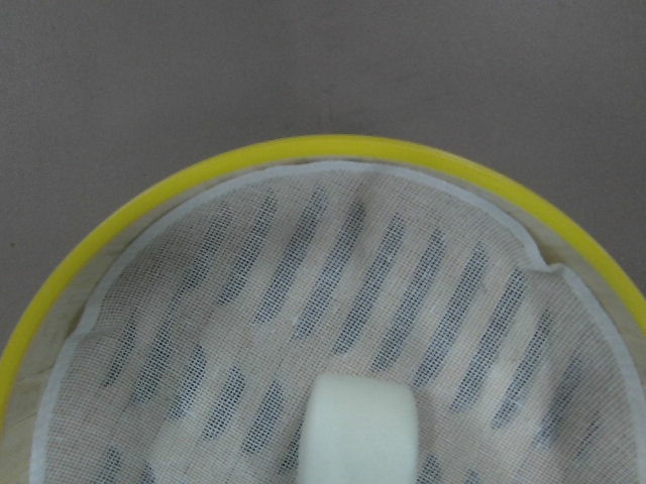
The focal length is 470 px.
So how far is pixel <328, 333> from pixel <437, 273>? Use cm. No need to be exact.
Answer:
Approximately 5 cm
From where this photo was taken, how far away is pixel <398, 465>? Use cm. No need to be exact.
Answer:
Approximately 15 cm
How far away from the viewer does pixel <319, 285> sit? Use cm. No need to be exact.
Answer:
Approximately 17 cm
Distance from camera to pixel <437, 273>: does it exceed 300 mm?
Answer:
No
